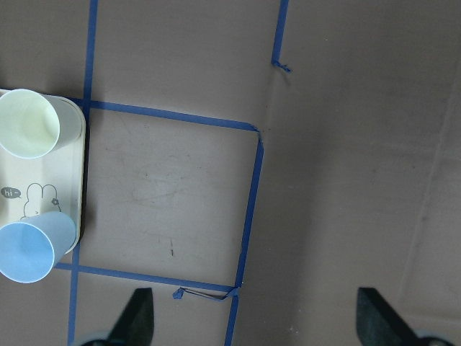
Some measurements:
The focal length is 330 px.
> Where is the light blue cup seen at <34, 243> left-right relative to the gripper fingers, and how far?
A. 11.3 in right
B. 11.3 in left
B.
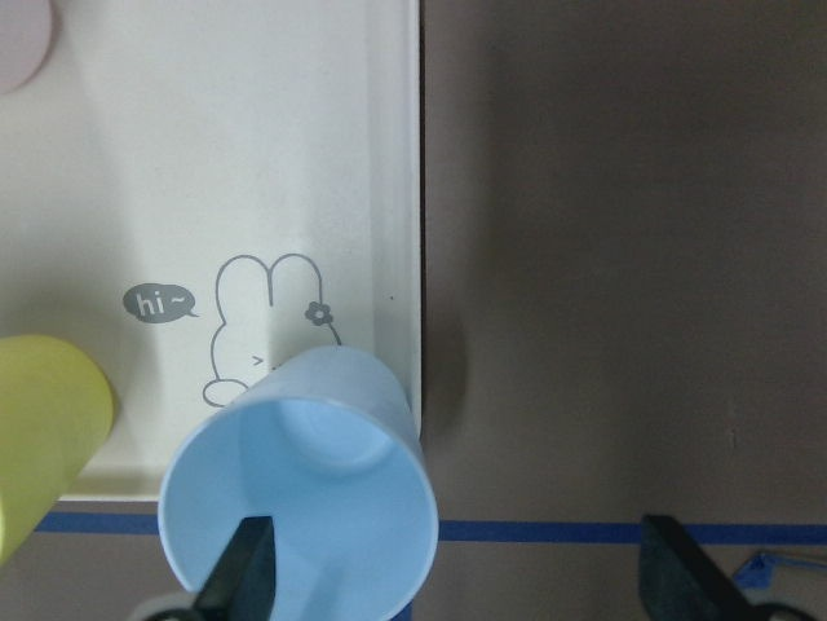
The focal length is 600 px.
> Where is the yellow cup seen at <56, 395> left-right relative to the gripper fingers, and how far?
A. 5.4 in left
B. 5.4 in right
A.
